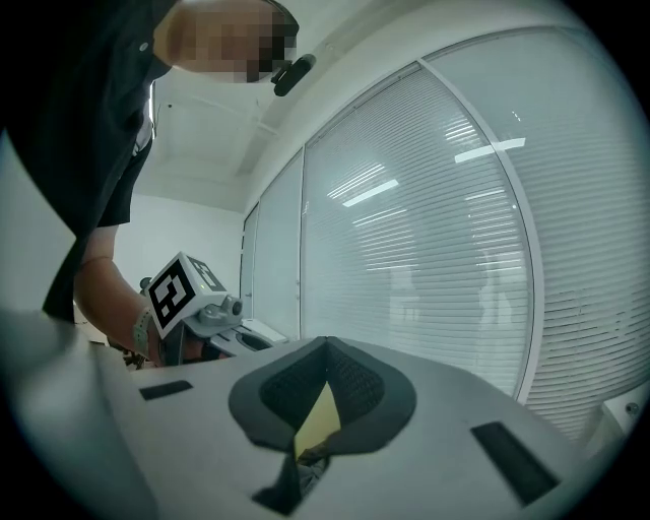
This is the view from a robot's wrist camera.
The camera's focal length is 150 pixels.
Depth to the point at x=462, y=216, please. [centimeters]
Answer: around 39.7 cm
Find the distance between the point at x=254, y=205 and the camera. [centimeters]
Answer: around 216.7 cm
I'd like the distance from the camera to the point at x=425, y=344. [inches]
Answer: around 17.6 in
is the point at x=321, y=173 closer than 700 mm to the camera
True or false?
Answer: false
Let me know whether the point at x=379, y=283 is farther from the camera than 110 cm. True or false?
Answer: false
